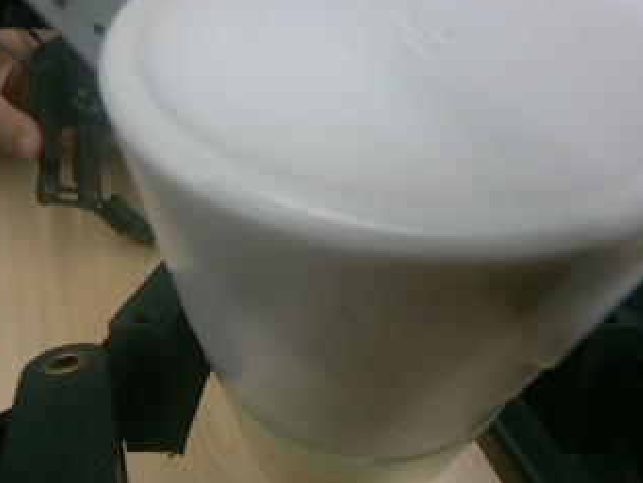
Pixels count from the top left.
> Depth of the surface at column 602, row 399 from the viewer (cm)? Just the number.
7.5
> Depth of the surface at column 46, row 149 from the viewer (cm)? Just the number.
26.1
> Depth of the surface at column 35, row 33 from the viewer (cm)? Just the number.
25.6
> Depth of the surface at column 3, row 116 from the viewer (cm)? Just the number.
25.3
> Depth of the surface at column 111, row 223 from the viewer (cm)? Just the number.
29.3
